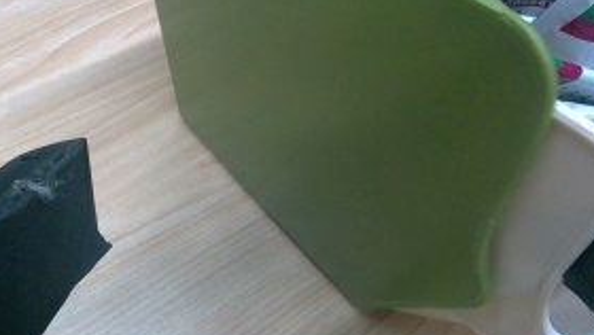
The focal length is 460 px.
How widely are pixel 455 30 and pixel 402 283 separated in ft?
0.260

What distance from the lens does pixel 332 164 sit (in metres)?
0.129

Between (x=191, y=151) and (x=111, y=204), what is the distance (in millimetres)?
42

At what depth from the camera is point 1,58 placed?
0.791 ft

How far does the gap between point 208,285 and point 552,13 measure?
0.150 m

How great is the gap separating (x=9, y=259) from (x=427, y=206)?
81 millimetres

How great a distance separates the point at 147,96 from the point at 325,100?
0.143 m

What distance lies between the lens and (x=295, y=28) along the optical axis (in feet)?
0.358

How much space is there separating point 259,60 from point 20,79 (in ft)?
0.559

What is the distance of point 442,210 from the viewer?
0.102m

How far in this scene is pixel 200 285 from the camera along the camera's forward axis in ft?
0.570

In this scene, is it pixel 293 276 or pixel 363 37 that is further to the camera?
pixel 293 276

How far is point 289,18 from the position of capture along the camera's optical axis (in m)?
0.109

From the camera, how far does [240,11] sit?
0.125 metres

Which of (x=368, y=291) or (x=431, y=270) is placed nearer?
(x=431, y=270)

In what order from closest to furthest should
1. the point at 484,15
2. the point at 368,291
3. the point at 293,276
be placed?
the point at 484,15
the point at 368,291
the point at 293,276

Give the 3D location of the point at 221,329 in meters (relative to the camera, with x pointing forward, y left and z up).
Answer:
(0.165, 0.027, -0.057)

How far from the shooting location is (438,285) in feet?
0.388

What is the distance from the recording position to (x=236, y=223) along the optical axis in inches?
7.48

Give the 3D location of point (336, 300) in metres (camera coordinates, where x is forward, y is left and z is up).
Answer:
(0.173, -0.014, -0.049)

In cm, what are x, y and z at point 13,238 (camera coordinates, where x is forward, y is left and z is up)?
(6.5, 4.1, -1.0)

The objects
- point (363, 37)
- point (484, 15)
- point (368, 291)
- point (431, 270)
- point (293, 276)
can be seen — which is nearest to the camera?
point (484, 15)

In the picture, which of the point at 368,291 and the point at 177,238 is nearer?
the point at 368,291
